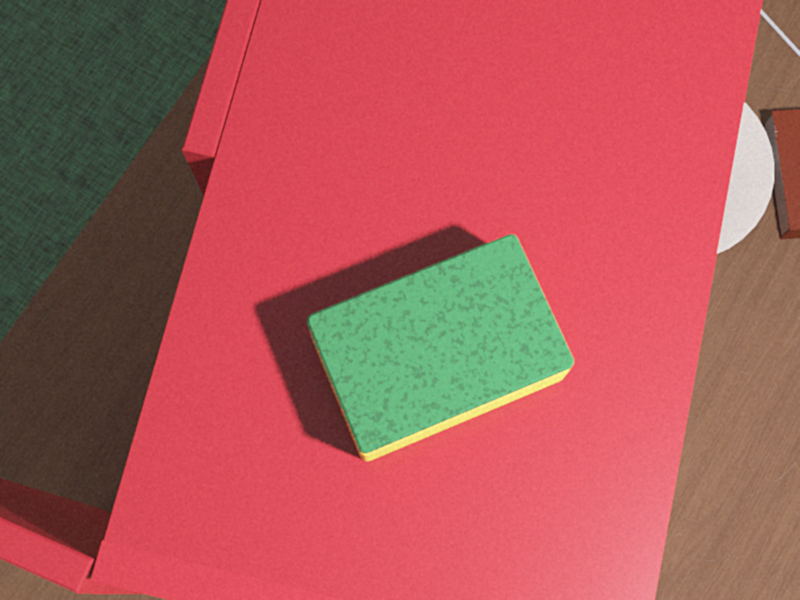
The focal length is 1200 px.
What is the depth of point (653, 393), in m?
0.477
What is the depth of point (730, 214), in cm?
115.5
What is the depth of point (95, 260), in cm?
115.1
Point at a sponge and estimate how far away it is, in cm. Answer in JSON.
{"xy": [439, 346], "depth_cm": 45.0}
